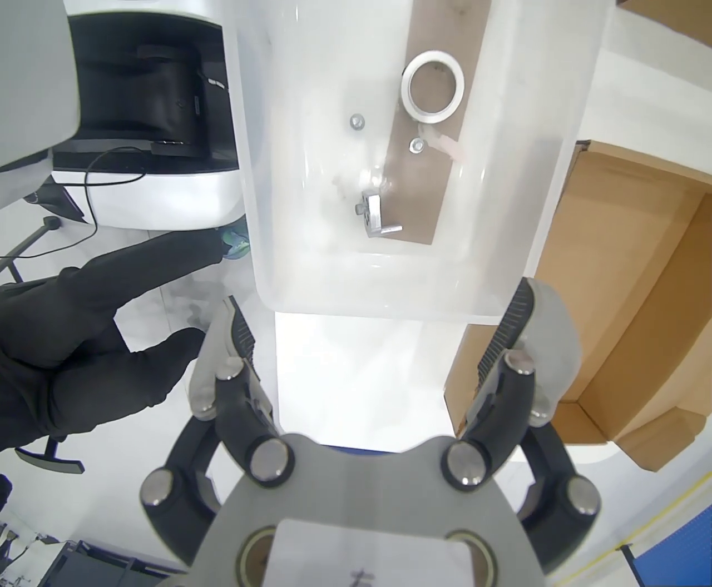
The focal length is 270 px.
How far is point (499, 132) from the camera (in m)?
0.227
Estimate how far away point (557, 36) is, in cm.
19.1
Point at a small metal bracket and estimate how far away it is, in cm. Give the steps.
Pixel: (369, 207)
Endpoints: (362, 197), (386, 233)
Apparent span = sqrt((386 - 362)^2 + (233 - 197)^2) = 43 px
Physical span: about 4.2 cm
Depth = focal length * physical span / apparent span = 270 * 4.2 / 43 = 26.4 cm
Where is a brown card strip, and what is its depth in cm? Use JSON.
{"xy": [451, 27], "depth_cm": 19.3}
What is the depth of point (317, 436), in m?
0.430
